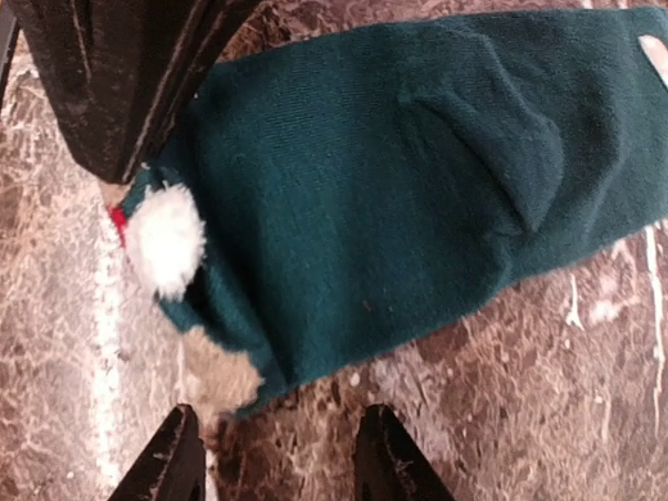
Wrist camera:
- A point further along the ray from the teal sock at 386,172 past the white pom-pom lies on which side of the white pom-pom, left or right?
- Left.
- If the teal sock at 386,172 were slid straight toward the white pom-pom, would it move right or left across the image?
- Left.
